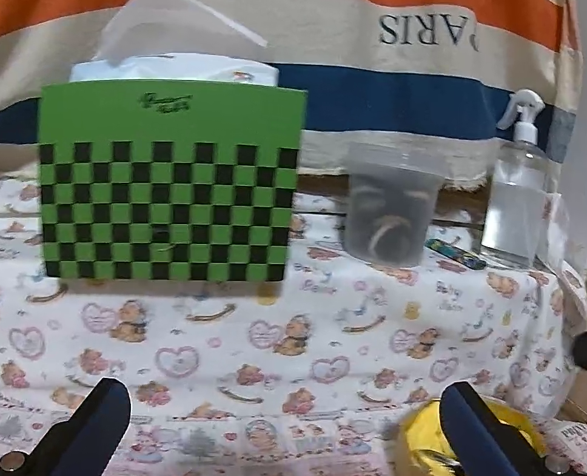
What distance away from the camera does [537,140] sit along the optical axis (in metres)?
0.364

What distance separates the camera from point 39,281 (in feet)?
0.772

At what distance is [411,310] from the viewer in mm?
314

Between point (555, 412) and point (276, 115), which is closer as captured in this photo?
point (276, 115)

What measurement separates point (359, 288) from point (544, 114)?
31.0 centimetres

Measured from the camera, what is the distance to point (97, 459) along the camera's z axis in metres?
0.075

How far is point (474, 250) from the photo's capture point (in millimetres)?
427

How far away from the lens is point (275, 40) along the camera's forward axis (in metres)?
0.313

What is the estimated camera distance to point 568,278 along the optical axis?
0.370 metres

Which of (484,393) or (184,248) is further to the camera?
(484,393)

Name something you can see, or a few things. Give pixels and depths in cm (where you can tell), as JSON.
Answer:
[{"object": "clear plastic tub", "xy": [390, 201]}, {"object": "green checkered tissue box", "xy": [169, 186], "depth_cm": 22.3}, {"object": "spray bottle", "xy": [518, 186], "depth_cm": 37.5}]

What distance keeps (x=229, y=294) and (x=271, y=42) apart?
23.1 cm

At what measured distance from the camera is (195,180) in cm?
22.6

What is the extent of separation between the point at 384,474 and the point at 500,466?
0.230 metres

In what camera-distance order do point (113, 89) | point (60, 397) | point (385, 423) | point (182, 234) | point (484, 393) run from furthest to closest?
point (484, 393) → point (385, 423) → point (60, 397) → point (182, 234) → point (113, 89)

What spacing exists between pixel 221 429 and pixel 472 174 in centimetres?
35.3

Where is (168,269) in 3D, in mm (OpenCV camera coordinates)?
(-83, 20, 238)

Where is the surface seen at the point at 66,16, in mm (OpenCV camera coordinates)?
(-204, -212, 252)
